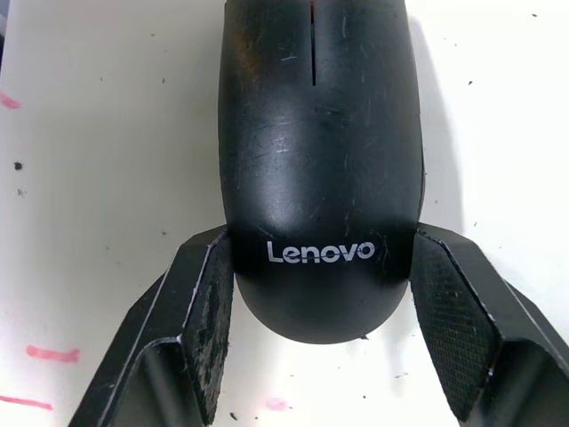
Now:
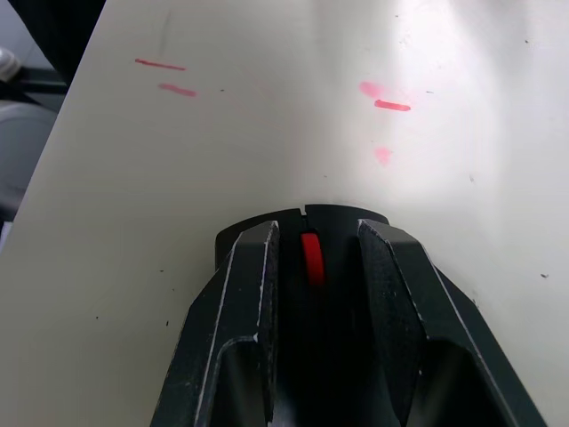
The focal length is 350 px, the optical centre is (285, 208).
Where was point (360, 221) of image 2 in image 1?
on the gripper
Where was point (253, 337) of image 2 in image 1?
on the gripper
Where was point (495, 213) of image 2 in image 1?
out of view
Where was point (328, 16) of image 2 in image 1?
out of view
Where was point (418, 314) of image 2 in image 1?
on the gripper
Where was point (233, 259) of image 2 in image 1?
on the gripper
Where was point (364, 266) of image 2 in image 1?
on the gripper
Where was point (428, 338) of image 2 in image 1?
on the gripper
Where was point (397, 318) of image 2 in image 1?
on the gripper
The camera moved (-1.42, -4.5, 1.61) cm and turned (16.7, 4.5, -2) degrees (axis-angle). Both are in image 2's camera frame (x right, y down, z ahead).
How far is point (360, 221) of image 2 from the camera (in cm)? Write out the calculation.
Same point in image 1: it moves with the camera, so can't triangulate
Estimated depth ≈ 9.5 cm
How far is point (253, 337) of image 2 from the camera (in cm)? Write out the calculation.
Same point in image 1: it moves with the camera, so can't triangulate
Estimated depth ≈ 5.7 cm
